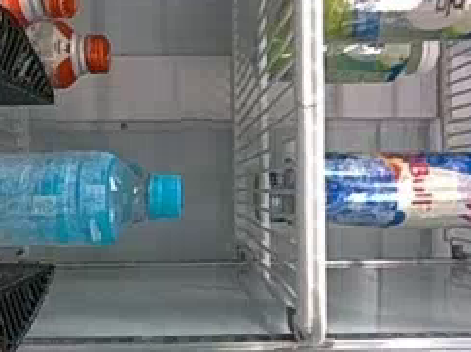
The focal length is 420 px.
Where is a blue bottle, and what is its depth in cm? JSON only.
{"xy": [59, 197], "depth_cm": 26.1}
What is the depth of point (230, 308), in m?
0.34
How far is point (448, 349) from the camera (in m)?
0.26
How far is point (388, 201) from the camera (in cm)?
27.0
